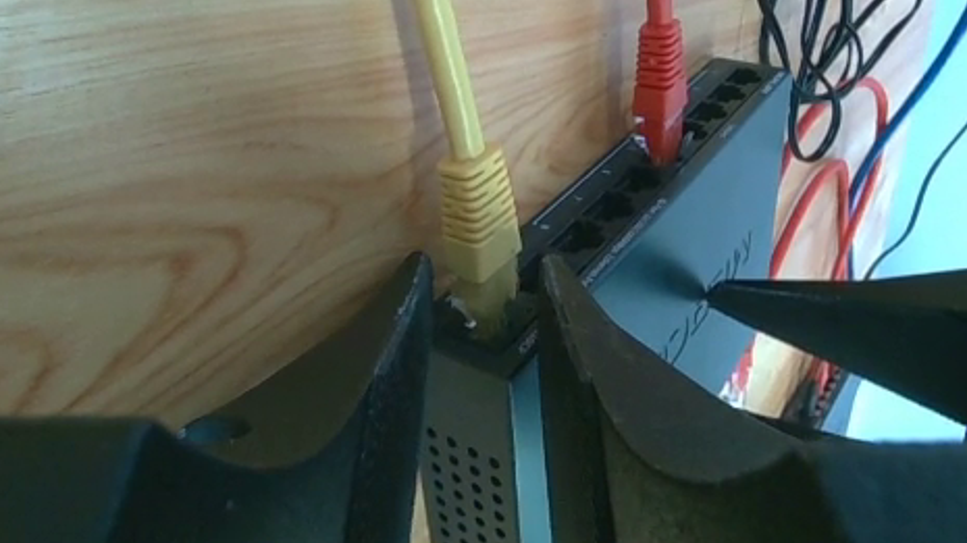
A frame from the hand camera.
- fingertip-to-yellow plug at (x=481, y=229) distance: 0.5 inches.
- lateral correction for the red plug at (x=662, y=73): Right.
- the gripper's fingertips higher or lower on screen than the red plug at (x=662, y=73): Lower.
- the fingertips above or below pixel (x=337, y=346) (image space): Above.
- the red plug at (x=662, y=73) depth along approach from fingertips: 2.3 inches.
